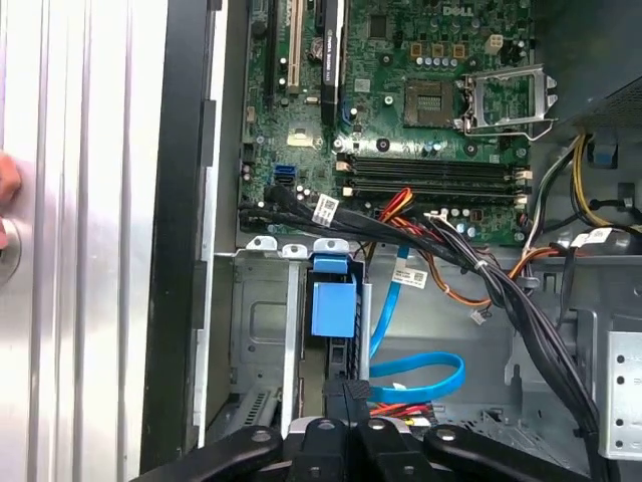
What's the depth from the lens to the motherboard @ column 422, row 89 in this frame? 13.4in.
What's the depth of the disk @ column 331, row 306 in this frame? 7.7in.
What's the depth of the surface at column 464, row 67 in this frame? 13.5in.
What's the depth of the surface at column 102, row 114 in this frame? 14.2in.
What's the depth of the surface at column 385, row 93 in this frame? 13.5in.
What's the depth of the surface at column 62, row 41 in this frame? 14.3in.
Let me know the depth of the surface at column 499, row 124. 12.7in.
